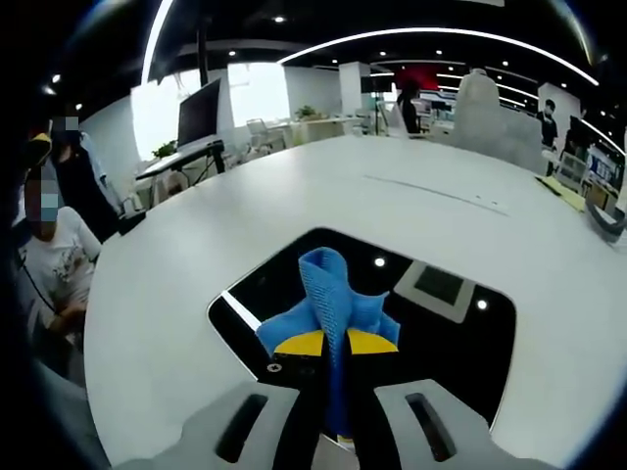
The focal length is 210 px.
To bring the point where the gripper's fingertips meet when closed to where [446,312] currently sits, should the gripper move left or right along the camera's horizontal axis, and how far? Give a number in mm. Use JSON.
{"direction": "right", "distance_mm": 79}

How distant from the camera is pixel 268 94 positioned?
160.63 inches

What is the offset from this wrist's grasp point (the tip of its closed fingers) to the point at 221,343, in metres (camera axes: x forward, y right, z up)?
(0.005, -0.092, -0.025)

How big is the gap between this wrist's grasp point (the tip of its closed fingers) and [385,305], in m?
0.039

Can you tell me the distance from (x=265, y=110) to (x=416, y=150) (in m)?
4.941

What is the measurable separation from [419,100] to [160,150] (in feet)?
10.886

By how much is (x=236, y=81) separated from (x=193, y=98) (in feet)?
14.682

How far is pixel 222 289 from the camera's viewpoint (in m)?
0.181

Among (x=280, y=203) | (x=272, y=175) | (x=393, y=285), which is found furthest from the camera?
(x=272, y=175)

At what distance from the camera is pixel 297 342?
92mm

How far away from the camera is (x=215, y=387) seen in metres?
0.102

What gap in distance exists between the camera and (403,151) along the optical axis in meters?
0.604

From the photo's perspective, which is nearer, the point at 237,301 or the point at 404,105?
the point at 237,301

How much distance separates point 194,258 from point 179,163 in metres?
0.452

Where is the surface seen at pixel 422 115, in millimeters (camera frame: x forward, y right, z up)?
(2101, 1244, 1616)

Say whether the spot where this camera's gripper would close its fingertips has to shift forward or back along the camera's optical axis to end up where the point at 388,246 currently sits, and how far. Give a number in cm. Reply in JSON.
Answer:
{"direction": "forward", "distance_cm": 8.5}

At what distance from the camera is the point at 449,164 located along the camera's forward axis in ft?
1.529

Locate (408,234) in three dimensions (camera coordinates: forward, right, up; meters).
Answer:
(0.226, 0.094, 0.007)

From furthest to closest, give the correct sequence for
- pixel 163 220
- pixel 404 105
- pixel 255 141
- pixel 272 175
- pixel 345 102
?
pixel 345 102 → pixel 255 141 → pixel 404 105 → pixel 272 175 → pixel 163 220

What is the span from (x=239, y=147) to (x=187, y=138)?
4130 mm

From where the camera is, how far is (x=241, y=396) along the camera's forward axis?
50 millimetres

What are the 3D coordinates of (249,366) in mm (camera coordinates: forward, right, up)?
(113, -51, -84)

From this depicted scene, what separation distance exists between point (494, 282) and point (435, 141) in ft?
7.733

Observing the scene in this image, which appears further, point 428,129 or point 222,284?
point 428,129

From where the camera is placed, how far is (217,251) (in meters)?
0.235

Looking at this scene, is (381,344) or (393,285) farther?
(393,285)

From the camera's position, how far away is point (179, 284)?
189mm
